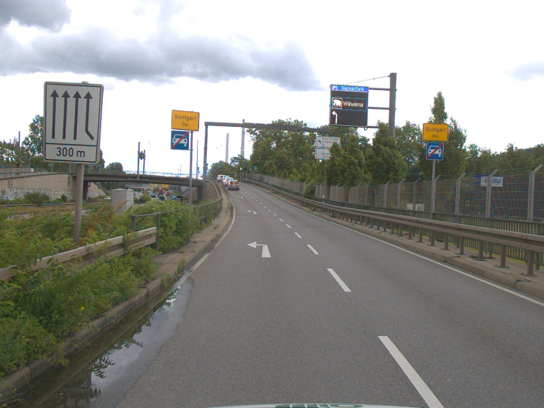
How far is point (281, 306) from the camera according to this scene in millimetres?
8023

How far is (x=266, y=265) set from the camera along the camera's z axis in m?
12.8

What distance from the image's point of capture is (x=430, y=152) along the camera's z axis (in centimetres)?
1930

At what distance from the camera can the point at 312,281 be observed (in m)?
10.5

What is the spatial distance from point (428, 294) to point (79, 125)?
25.4ft

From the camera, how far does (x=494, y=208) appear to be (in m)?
15.1

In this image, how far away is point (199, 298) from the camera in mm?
8662

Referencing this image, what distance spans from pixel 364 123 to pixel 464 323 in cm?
2767

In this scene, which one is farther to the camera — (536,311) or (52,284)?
(536,311)

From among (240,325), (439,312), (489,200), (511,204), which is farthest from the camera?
(489,200)

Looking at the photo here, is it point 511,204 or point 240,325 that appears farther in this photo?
point 511,204

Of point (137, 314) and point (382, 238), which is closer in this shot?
point (137, 314)

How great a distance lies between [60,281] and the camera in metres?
5.54

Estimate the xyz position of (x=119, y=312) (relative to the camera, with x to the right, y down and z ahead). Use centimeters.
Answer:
(-196, 134, 716)

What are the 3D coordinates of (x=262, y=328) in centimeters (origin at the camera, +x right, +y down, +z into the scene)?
(-12, 146, 680)

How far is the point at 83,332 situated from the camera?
5505 mm

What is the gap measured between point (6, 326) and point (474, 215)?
14.5 metres

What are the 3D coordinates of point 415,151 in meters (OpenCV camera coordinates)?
(5.84, -2.02, 22.06)

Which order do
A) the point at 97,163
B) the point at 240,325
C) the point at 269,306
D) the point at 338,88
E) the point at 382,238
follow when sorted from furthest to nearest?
the point at 338,88, the point at 382,238, the point at 97,163, the point at 269,306, the point at 240,325

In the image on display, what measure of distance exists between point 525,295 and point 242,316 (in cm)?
528

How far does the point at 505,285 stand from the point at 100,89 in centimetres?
892

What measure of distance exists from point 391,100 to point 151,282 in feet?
90.7

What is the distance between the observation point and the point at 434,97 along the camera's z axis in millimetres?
22249
